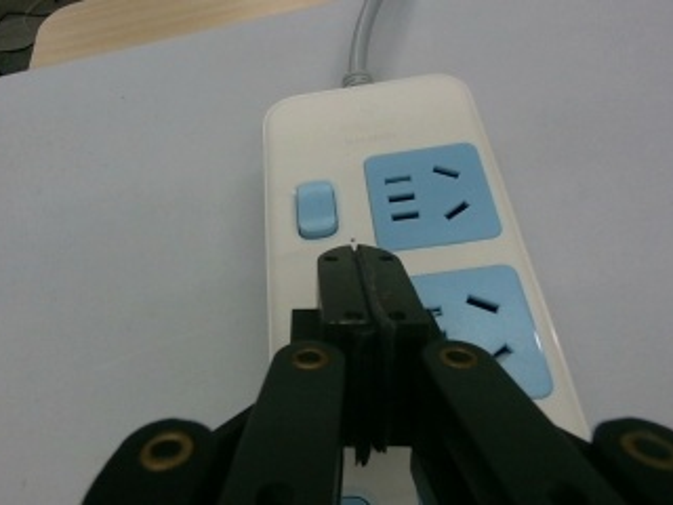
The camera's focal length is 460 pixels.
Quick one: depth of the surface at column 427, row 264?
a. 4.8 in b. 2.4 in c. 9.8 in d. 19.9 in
a. 4.8 in
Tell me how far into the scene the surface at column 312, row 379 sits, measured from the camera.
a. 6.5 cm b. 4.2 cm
a. 6.5 cm
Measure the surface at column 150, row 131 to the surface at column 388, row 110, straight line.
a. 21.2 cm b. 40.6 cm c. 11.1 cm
c. 11.1 cm
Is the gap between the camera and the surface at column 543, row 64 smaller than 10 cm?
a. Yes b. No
b. No
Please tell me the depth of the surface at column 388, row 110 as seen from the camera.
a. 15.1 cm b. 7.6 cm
a. 15.1 cm
